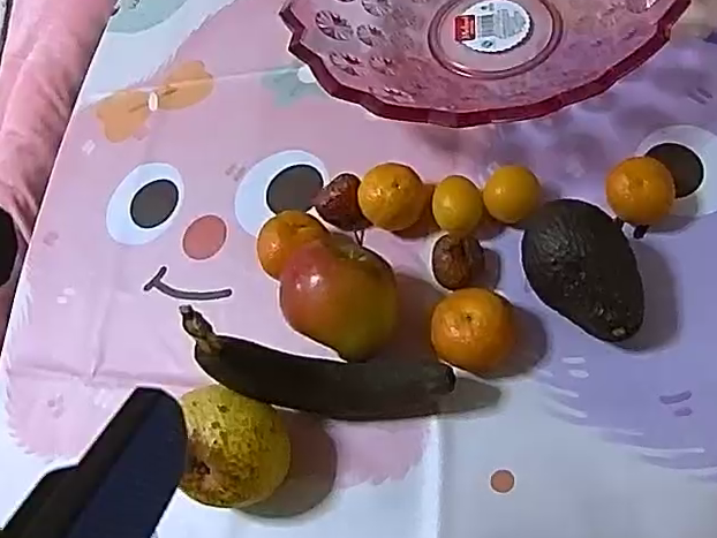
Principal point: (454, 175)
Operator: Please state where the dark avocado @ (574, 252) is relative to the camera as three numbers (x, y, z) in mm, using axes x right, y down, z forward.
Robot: (58, 29, 355)
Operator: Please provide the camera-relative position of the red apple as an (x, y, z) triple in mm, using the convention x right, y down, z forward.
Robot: (-63, 51, 359)
